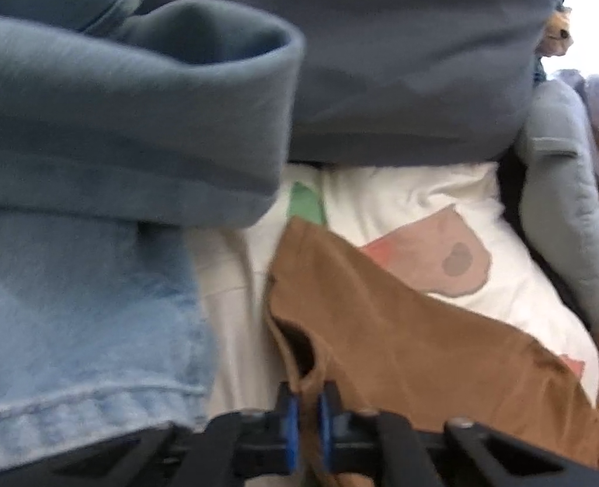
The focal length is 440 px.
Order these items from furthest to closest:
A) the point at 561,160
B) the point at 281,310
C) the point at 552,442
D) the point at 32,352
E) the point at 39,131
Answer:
1. the point at 561,160
2. the point at 552,442
3. the point at 281,310
4. the point at 39,131
5. the point at 32,352

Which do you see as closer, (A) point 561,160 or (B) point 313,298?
(B) point 313,298

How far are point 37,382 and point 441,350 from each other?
0.246 m

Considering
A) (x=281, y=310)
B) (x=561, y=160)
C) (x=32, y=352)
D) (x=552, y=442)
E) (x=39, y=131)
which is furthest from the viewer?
(x=561, y=160)

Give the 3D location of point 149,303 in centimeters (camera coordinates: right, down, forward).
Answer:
(-5.4, 2.1, 14.9)

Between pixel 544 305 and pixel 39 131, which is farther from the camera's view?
pixel 544 305

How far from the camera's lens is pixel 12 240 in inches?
4.91

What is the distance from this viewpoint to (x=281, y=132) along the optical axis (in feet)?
0.540

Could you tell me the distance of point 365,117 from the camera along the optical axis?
0.968 ft

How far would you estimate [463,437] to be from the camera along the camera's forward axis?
0.268 feet

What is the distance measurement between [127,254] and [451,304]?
22.4 centimetres

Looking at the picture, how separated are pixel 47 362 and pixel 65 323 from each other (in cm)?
2.3

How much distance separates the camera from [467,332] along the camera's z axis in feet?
0.937

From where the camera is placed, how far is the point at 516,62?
32.4cm

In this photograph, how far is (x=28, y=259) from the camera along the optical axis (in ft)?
0.414

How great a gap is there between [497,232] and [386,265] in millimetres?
130

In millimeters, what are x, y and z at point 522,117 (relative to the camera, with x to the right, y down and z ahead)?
(212, -126, 364)

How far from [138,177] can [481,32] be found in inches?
11.08

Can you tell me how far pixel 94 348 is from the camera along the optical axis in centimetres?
11.7

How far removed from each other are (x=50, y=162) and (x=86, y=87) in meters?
0.043

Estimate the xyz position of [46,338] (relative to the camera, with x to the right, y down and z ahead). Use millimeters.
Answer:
(-72, 25, 105)

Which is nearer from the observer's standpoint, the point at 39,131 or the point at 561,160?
the point at 39,131

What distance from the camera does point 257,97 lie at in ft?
0.422
